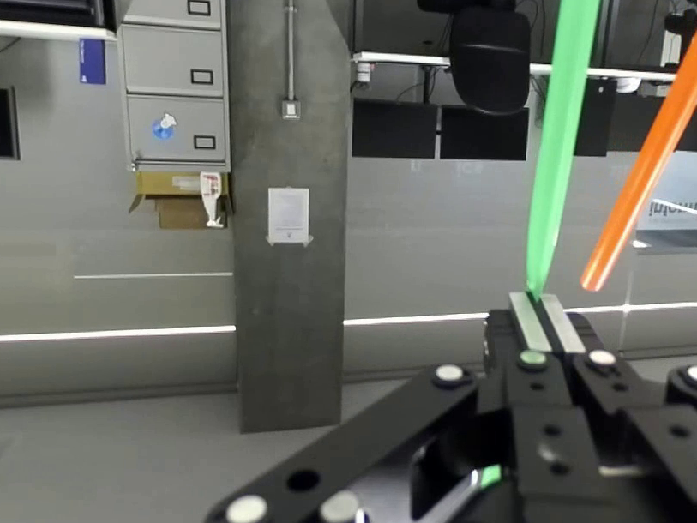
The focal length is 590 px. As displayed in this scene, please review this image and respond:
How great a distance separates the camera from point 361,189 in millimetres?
3700

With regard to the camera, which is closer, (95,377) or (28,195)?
(28,195)

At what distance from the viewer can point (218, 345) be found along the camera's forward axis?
3762 mm

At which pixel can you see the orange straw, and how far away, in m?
(674, 114), 0.150 m

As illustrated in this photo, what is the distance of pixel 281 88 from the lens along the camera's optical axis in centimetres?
305.1

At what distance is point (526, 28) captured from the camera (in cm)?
286.9

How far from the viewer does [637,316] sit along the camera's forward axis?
4.310 metres

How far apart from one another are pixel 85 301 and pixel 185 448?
1.053 meters

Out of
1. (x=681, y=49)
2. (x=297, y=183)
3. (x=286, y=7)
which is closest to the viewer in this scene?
(x=286, y=7)

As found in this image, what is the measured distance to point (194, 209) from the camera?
3312 mm

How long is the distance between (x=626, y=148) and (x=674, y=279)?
1.423 metres

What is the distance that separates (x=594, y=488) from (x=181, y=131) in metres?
3.088

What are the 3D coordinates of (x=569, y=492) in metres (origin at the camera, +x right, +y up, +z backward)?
(0.030, -0.032, -0.078)

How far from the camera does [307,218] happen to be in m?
3.255

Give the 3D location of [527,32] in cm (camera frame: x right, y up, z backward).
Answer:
(90.5, 116.0, -287.4)

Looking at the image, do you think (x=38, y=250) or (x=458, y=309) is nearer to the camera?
(x=38, y=250)

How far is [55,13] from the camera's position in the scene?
2636 millimetres

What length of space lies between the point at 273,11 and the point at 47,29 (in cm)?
98.5
